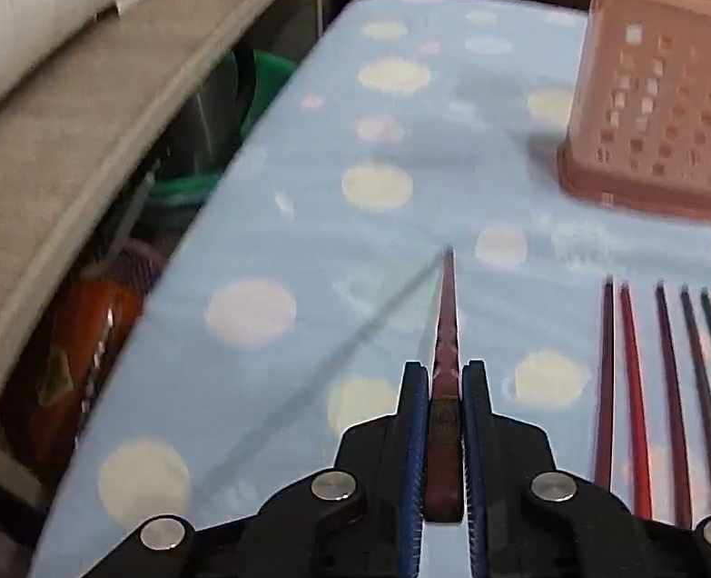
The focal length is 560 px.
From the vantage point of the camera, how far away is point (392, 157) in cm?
36.9

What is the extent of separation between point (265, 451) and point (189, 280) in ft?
0.37

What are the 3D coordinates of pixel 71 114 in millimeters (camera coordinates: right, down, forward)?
(-180, -100, 302)

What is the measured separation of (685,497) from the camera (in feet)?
0.69

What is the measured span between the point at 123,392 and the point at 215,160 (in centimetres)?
44.8

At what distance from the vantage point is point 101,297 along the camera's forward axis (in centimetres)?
43.0

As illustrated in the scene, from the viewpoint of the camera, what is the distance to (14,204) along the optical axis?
252mm

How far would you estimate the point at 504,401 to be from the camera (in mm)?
254

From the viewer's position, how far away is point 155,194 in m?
0.59

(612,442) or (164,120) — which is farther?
(164,120)

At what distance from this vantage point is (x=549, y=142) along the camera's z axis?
378 mm

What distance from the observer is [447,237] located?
0.32 meters

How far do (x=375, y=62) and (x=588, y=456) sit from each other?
0.37m

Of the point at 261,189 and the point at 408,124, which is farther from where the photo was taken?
the point at 408,124

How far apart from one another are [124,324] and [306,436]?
0.25m

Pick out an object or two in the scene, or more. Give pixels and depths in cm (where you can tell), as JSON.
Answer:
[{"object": "dark red chopstick", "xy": [443, 313]}, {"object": "blue spotted tablecloth", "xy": [404, 114], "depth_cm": 40.1}]

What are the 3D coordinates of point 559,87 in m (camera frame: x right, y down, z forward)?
(0.170, -0.170, 0.427)

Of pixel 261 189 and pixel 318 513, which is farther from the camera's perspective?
pixel 261 189
